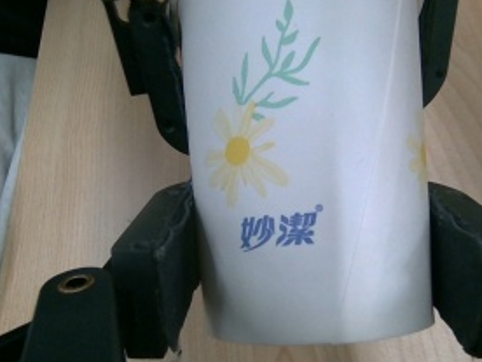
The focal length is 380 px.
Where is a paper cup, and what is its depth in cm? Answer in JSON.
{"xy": [302, 88], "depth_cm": 6.9}
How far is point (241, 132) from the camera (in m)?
0.073
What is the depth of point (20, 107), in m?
0.243
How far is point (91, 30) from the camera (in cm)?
25.0
